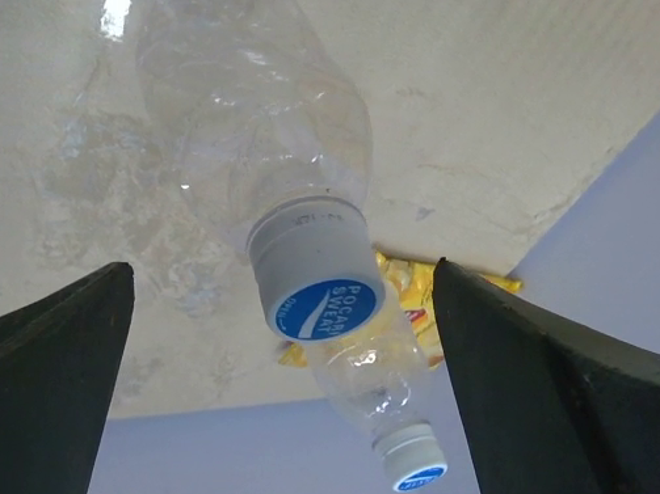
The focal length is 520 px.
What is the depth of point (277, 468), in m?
0.639
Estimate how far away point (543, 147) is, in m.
0.443
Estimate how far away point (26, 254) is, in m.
0.361
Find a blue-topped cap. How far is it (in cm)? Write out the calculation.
Location: (413, 461)
Edges: (398, 430), (424, 485)
Span in pixels = sqrt((424 - 398)^2 + (485 - 430)^2) = 61 px
True span: about 2.9 cm
Depth = focal length * true span / span in pixels = 520 * 2.9 / 61 = 24.7 cm
